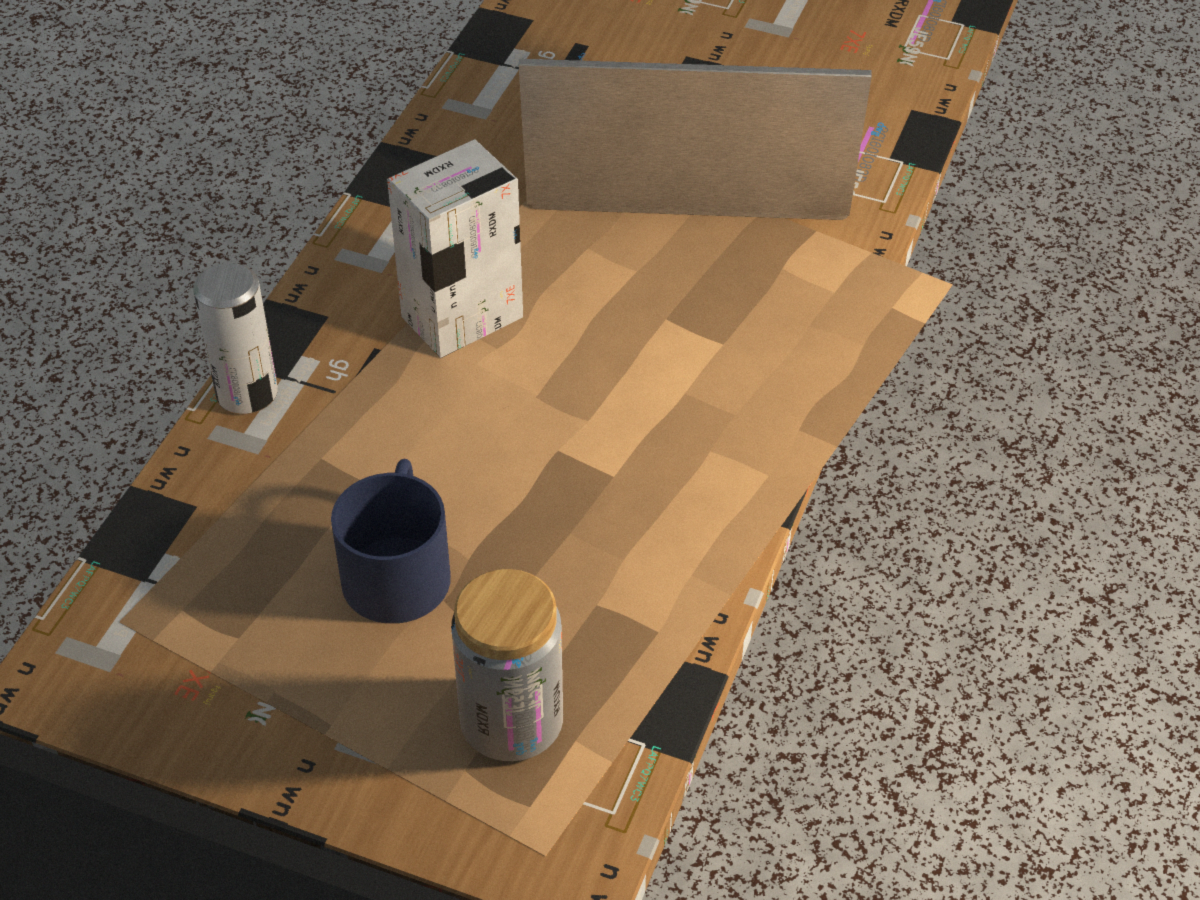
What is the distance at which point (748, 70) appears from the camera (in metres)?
1.667

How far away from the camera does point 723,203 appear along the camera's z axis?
1815mm

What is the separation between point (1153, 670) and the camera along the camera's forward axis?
2412 mm

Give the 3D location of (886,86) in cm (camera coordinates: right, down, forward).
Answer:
(29.0, -36.8, 196.5)

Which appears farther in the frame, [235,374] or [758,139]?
[758,139]

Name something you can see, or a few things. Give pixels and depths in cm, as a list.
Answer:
- can [236,337]: 158.9 cm
- mug [387,531]: 155.9 cm

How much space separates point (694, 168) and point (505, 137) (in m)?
0.230

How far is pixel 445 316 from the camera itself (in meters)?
1.674

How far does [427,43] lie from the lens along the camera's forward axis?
326.6cm

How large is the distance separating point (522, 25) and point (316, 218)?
1.007 m

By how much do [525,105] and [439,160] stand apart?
0.123 meters

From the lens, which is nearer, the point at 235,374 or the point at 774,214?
the point at 235,374

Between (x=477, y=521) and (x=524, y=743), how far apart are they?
238 mm

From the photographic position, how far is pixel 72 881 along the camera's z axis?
136.6cm

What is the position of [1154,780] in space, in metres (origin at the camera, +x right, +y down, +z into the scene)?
(0.660, 0.393, 2.306)

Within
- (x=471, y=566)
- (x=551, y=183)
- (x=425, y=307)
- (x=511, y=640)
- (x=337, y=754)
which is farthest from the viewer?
(x=551, y=183)

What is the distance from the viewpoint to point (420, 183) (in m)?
1.615

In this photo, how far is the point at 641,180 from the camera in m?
1.793
